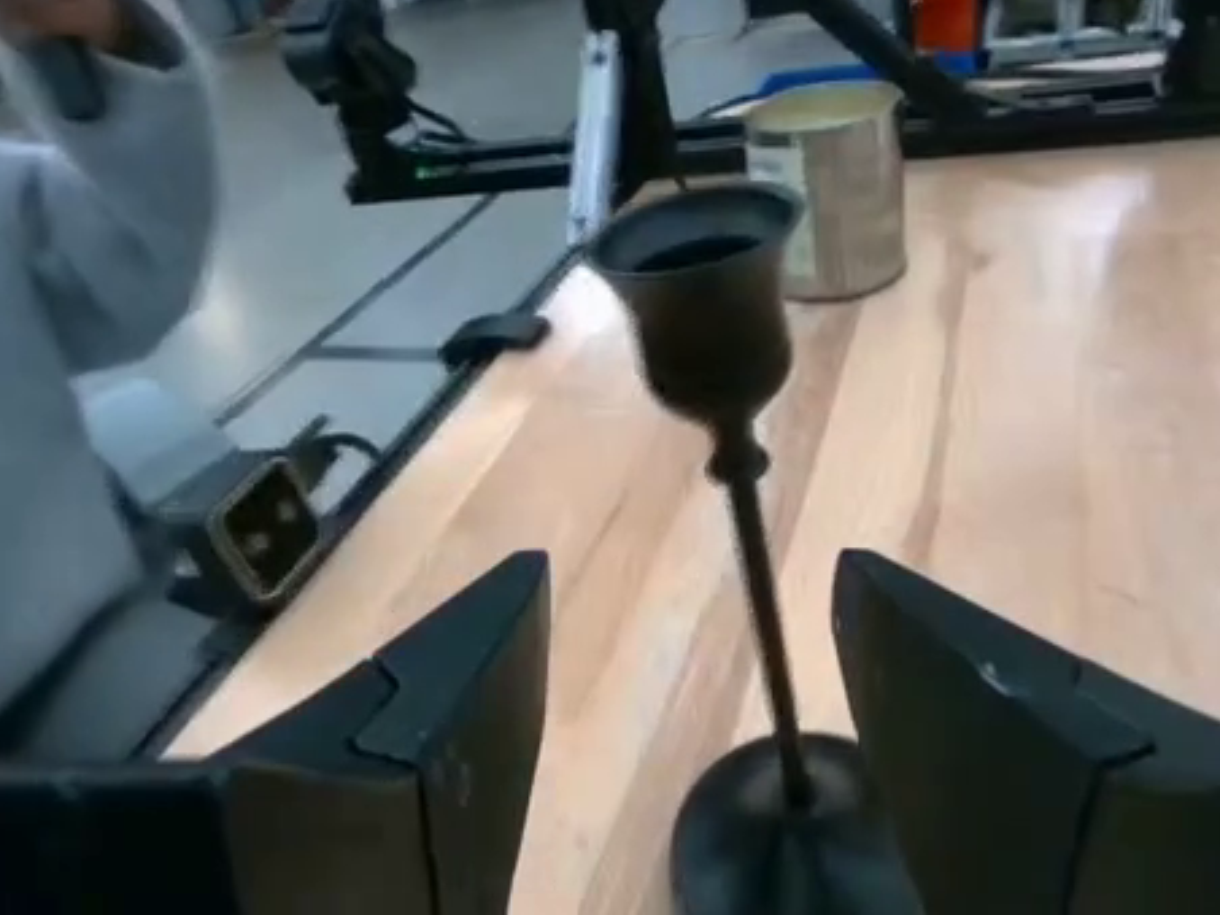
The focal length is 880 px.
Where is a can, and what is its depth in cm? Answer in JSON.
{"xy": [819, 130], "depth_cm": 40.4}
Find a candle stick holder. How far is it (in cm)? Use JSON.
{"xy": [781, 835], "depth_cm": 21.1}
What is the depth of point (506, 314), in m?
0.506
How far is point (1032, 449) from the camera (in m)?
0.326
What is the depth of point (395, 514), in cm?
38.2
